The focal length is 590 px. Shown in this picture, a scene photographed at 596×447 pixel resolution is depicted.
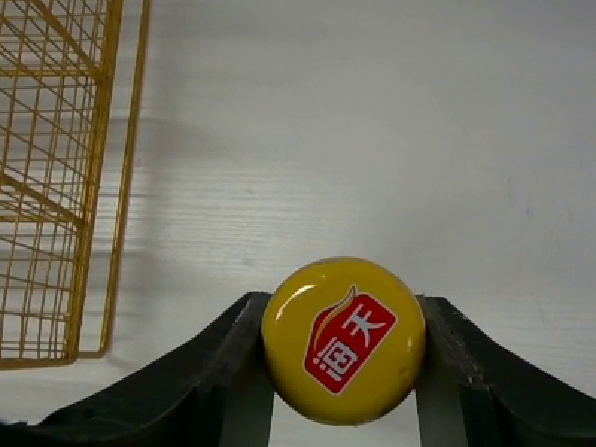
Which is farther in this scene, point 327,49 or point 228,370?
point 327,49

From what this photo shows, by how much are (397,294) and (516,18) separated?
0.271 metres

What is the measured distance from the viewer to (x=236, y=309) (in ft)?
0.435

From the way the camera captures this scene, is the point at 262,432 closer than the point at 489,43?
Yes

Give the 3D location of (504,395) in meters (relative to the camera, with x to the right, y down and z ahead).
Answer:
(0.028, 0.024, 0.079)

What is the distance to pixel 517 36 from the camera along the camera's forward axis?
322 millimetres

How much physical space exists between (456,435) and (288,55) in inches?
11.16

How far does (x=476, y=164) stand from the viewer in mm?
308

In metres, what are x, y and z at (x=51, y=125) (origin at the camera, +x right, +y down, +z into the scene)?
(-0.137, -0.054, 0.337)

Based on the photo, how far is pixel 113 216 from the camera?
324mm

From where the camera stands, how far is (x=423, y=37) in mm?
328

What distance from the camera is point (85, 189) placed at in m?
0.283

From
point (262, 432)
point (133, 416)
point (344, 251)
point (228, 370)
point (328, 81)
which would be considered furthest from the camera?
point (328, 81)

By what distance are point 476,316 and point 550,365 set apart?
0.043m

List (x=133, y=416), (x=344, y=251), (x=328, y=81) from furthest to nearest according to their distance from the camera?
(x=328, y=81) → (x=344, y=251) → (x=133, y=416)

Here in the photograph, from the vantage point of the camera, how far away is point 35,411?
0.305m

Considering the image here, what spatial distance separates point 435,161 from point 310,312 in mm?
218

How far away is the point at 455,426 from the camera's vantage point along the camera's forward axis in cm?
8.4

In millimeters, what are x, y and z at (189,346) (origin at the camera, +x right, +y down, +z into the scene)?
(-19, 22, 106)

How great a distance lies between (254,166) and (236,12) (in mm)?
95

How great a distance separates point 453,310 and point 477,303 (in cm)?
17.7

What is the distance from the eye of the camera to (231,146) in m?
0.326

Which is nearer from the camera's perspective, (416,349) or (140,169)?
(416,349)
